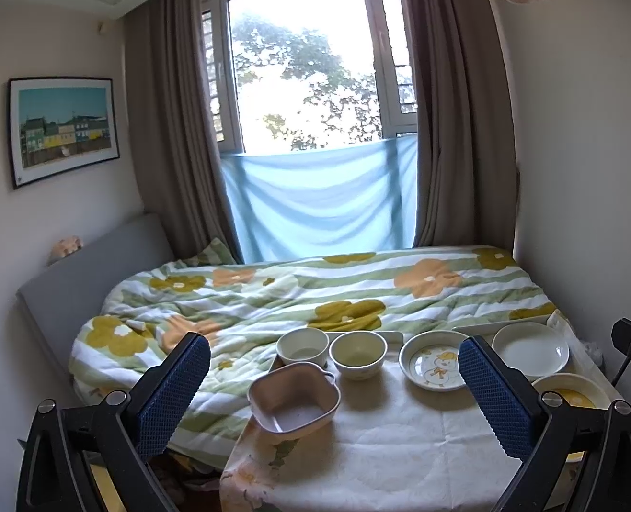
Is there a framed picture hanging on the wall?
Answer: Yes, a framed picture hangs on the left wall.
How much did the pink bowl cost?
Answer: I can't tell what the pink bowl cost from a photo.
Depth reading at the cream bowl at (x=358, y=354) (inches)?
Answer: 22.7 inches or so.
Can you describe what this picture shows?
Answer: A bedroom with a flower-patterned bed beneath a curtained window, and in front of it a cloth-covered table with bowls and plates, seen between two black gripper fingers.
Compute the depth of the point at (x=294, y=402) in camera coordinates. Give it in inches.
Answer: It's roughly 20.0 inches from the lens.
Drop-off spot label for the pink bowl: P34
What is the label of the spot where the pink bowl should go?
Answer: It's P34.
Find which of the surface at (x=241, y=446) and the surface at (x=464, y=223) lies farther from the camera.
Answer: The surface at (x=464, y=223), I'd say.
